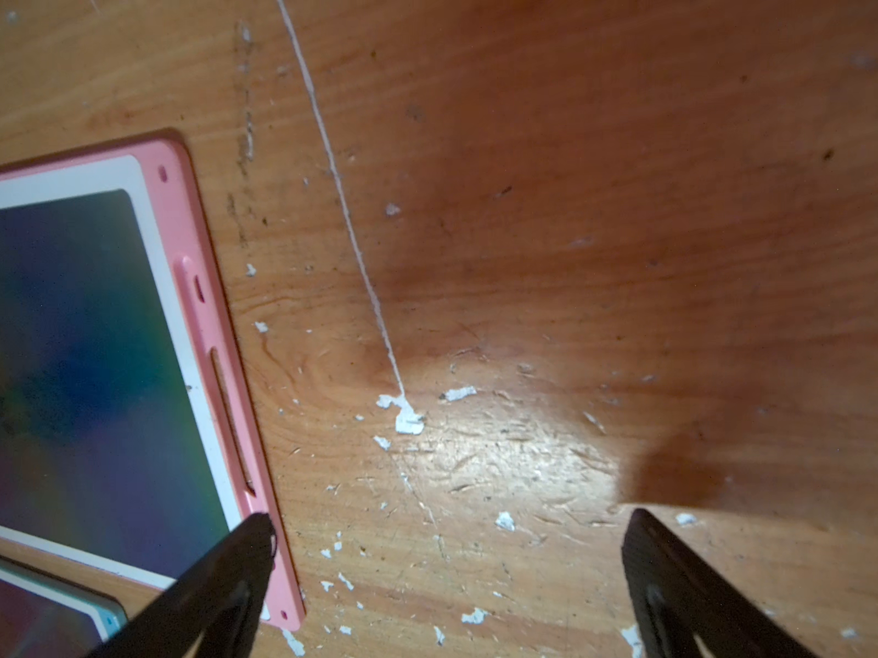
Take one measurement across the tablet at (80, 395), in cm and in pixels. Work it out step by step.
Physical size ≈ 20.1 cm
Endpoints: (24, 167), (126, 577)
Size in pixels = √((126 - 24)² + (577 - 167)²) = 422 px
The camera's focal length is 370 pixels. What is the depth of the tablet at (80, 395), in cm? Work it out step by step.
Depth = focal length · physical size / size in pixels = 370 · 20.1 / 422 = 17.6 cm
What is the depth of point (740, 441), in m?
0.091
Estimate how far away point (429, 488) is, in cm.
12.5
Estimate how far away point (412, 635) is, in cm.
14.9
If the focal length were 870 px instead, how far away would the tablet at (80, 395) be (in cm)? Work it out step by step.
Depth = focal length · physical size / size in pixels = 870 · 20.1 / 422 = 41.4 cm
